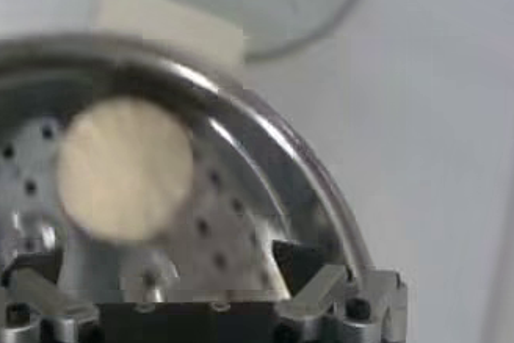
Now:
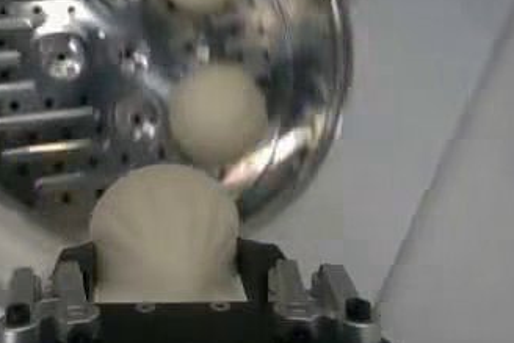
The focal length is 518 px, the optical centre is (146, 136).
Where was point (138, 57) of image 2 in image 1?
hidden
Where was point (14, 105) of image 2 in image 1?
out of view
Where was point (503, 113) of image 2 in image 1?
out of view
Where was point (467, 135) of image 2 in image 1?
out of view
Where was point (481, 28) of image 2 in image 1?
out of view
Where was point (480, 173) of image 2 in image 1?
out of view
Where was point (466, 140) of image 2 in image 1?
out of view
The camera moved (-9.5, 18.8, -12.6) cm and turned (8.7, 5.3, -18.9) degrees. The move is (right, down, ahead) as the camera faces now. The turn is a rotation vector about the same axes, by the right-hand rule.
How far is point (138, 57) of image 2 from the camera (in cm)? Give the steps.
Same point in image 1: hidden, so can't triangulate
Depth by eye: about 39.5 cm
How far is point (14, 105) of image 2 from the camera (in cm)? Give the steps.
Same point in image 1: out of view, so can't triangulate
Depth by eye: about 36.6 cm
